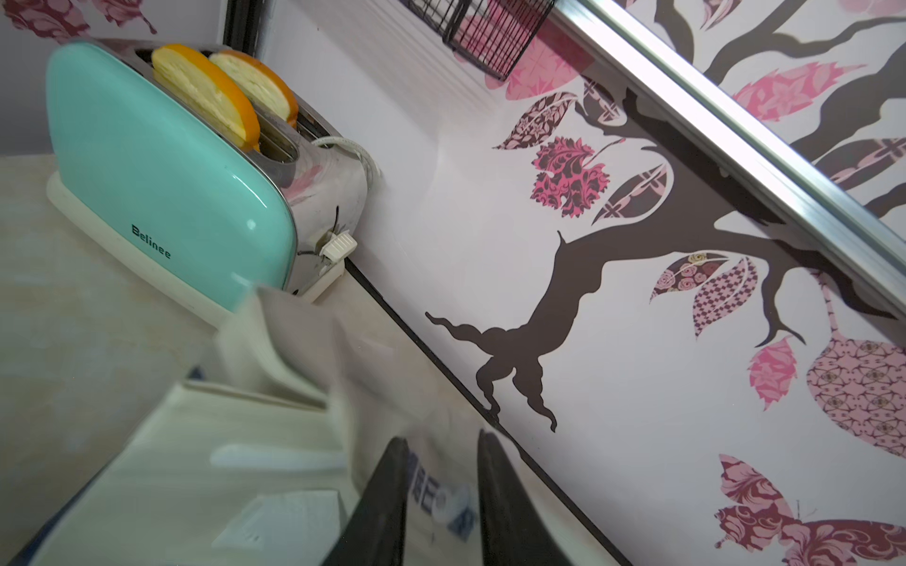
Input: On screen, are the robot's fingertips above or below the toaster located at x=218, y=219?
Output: The robot's fingertips appear below the toaster located at x=218, y=219 in the photo.
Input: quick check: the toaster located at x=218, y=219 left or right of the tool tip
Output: Left, that's it.
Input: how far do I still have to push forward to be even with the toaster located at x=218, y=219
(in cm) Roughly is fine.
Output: The toaster located at x=218, y=219 is 20cm ahead.
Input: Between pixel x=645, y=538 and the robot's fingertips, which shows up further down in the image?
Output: Pixel x=645, y=538 is further down in the image.
